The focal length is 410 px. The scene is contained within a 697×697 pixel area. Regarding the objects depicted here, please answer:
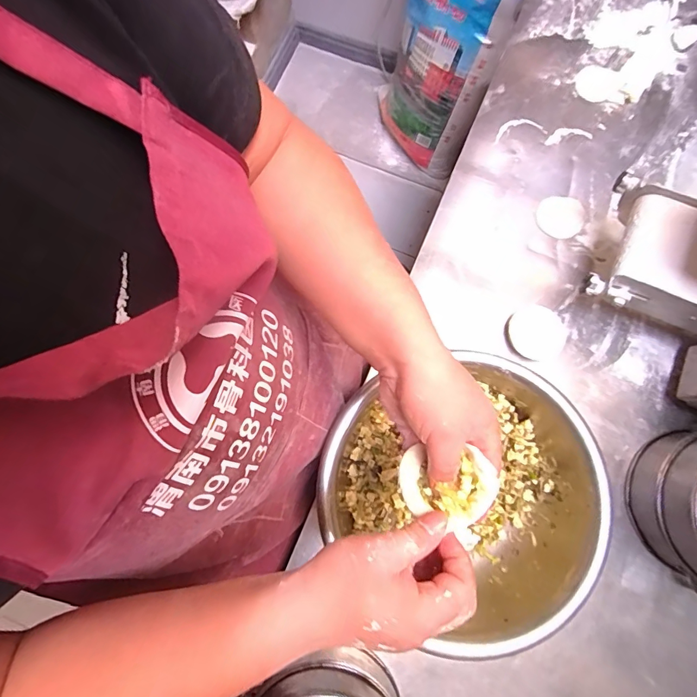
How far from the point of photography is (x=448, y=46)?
1.124 metres

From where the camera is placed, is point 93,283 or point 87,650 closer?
point 93,283

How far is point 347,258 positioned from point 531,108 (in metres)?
0.576

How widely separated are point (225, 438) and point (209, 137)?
0.666 feet

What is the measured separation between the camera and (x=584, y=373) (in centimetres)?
59.5

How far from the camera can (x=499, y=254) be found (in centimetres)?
63.4

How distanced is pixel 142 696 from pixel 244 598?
0.236ft

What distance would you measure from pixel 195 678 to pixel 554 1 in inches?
40.68

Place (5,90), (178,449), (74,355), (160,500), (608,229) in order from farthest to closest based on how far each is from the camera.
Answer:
(608,229) > (160,500) > (178,449) > (74,355) > (5,90)

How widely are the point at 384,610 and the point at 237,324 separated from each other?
19.6cm

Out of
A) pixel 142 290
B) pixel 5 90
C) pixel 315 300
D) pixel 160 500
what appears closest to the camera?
pixel 5 90

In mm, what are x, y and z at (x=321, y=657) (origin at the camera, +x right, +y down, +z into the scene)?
(-31, 360, 473)

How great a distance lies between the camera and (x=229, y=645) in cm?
24.5

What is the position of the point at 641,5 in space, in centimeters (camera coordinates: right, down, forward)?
(51.1, -59.7, 70.5)

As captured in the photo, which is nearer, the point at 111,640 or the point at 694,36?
the point at 111,640

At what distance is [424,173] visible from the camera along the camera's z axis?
1498 millimetres

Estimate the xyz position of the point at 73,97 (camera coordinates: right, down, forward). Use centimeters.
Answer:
(-10.8, -9.8, 15.8)

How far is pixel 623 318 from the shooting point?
60.5cm

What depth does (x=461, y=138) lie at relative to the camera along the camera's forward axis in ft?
4.334

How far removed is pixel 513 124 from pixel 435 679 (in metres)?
0.826

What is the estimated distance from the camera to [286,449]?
408 mm

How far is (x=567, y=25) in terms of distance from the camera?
27.76 inches

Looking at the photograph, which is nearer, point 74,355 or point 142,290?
point 74,355
